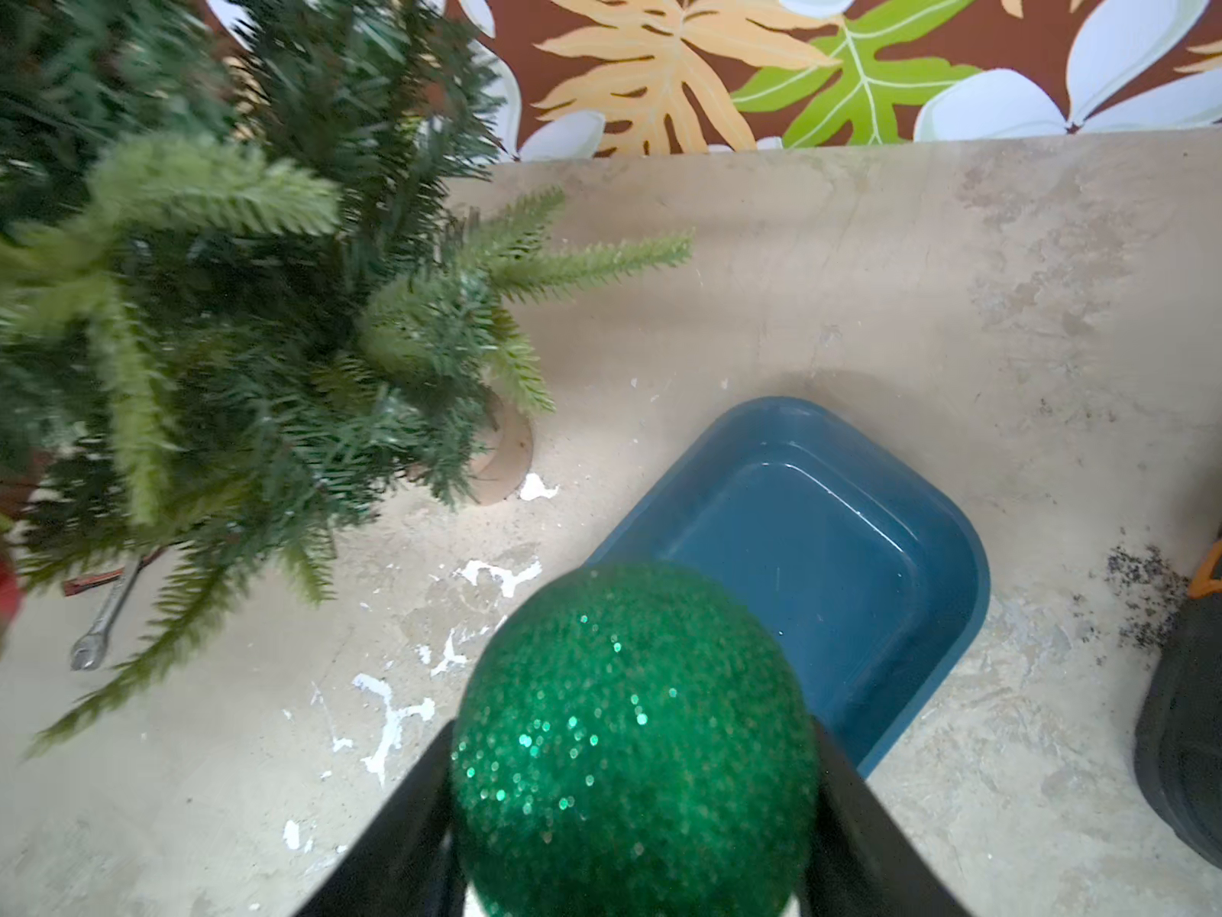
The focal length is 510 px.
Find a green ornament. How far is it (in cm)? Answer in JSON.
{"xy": [638, 762], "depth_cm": 6.2}
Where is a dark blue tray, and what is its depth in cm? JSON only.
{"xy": [787, 504], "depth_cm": 34.6}
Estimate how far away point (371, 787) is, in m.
0.35
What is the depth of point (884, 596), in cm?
31.3
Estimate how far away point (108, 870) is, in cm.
37.4
